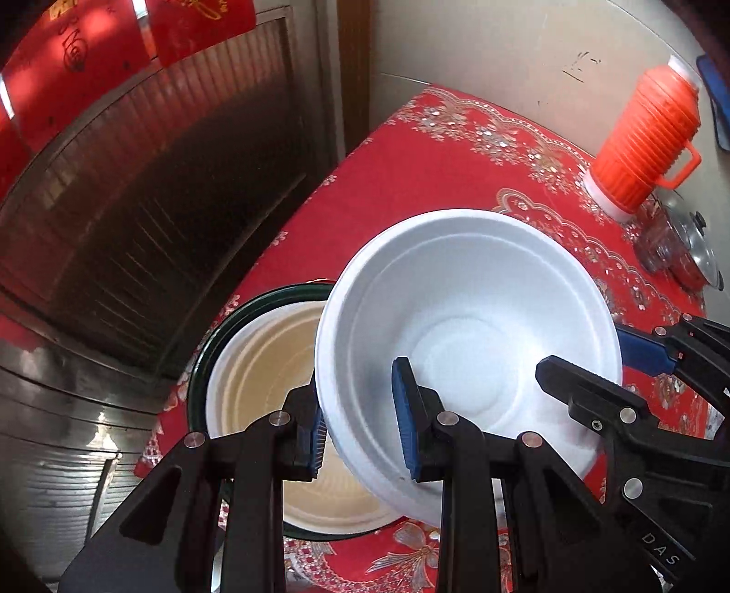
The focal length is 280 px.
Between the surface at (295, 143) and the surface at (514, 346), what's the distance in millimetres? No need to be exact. The straight-line distance between the surface at (295, 143) and the surface at (514, 346) is 591 mm.
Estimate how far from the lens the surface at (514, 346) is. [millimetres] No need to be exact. The distance between the lens and the surface at (514, 346) is 129 mm.
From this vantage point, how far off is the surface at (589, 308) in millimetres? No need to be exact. The surface at (589, 308) appears at a camera distance of 99 mm.
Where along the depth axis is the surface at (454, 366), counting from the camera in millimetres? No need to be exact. The z-distance from the camera to the surface at (454, 366) is 128 mm.
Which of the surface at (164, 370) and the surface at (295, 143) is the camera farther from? Of the two, the surface at (164, 370) and the surface at (295, 143), the farther is the surface at (295, 143).
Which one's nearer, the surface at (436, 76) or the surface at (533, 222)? Out of the surface at (436, 76) and the surface at (533, 222), closest to the camera is the surface at (533, 222).
